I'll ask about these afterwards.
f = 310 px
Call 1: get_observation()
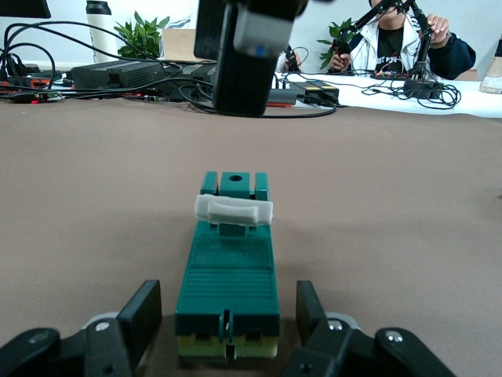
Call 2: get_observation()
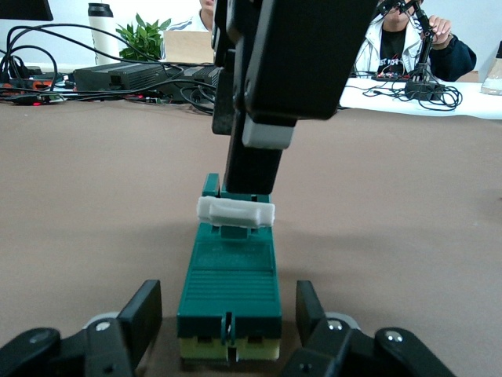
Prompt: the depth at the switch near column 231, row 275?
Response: 14.2 cm

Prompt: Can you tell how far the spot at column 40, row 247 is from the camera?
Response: 20.3 cm

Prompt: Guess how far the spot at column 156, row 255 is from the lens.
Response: 19.9 cm

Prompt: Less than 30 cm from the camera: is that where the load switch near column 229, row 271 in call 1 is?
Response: yes

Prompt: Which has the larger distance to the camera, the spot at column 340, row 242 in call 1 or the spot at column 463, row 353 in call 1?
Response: the spot at column 340, row 242 in call 1

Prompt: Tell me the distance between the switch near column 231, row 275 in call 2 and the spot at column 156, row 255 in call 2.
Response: 7.8 cm

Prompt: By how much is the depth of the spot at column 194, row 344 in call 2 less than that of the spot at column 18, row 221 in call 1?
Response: 9.9 cm

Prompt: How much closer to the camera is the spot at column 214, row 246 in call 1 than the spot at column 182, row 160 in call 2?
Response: 18.8 cm

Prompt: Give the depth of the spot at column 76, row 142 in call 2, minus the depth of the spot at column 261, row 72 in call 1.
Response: 22.6 cm

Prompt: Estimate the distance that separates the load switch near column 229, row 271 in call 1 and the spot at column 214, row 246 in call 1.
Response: 2.0 cm

